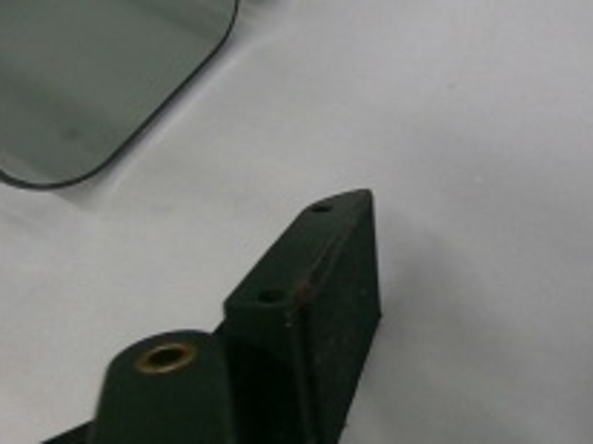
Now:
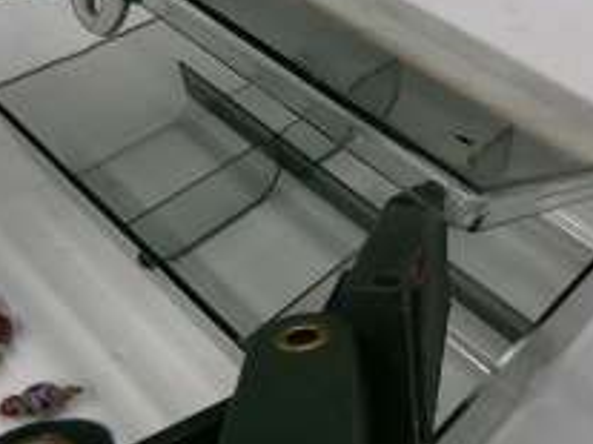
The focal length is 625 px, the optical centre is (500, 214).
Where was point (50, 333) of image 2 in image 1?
out of view
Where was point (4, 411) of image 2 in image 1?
out of view
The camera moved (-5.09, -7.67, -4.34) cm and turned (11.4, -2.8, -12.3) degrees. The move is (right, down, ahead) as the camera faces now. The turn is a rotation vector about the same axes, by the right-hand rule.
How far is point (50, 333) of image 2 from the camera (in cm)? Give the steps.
Same point in image 1: out of view, so can't triangulate
Depth by eye ≈ 19.1 cm
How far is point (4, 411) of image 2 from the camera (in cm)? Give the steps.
Same point in image 1: out of view, so can't triangulate
Depth by eye ≈ 17.1 cm
